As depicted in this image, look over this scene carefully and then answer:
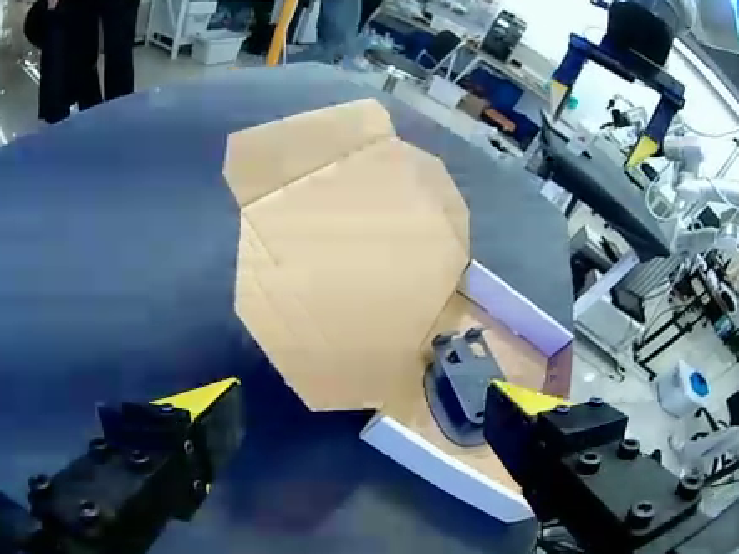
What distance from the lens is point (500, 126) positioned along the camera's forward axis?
3.846 meters

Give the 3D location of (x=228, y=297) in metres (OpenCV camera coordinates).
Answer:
(-0.108, 0.016, 0.255)

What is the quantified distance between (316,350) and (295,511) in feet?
0.343

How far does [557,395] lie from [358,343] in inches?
8.37

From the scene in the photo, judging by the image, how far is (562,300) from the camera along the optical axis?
437 mm

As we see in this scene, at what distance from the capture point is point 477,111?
3766mm

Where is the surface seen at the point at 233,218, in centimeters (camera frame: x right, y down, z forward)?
(-12.6, -5.4, 30.8)

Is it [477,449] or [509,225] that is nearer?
[477,449]

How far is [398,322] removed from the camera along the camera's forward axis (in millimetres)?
234

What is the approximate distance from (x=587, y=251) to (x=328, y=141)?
81.64 inches

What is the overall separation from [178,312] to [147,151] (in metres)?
0.217

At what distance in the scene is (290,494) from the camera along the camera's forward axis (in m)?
0.181

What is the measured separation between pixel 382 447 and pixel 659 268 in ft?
6.654

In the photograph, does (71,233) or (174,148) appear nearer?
(71,233)

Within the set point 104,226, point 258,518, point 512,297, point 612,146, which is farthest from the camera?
point 612,146

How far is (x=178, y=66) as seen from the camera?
7.074ft

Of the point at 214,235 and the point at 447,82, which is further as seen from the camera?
the point at 447,82

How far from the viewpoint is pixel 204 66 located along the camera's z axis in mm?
2278

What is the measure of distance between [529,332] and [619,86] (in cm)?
478.8

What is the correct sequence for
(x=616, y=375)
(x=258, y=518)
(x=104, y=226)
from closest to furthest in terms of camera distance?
(x=258, y=518) < (x=104, y=226) < (x=616, y=375)

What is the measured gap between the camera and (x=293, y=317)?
0.569 feet

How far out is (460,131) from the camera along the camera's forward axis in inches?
127.91

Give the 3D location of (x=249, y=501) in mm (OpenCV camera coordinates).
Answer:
(-69, 133, 169)
